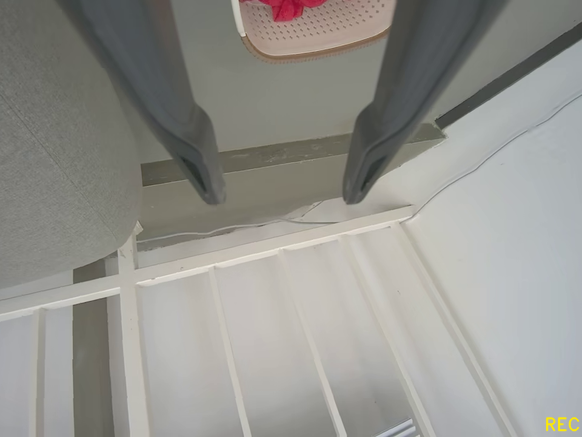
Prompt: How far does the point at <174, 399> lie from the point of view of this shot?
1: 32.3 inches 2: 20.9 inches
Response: 1

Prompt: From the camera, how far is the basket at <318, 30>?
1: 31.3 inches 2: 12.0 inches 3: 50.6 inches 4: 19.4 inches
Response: 4

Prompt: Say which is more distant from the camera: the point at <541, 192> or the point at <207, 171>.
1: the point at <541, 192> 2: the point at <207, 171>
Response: 1

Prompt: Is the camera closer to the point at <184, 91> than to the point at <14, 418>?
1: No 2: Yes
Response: 2

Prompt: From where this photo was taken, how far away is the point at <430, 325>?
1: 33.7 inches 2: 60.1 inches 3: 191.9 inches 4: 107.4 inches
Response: 1

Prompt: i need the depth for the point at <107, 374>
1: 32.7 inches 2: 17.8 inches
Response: 1

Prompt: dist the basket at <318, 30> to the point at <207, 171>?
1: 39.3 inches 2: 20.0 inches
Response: 2

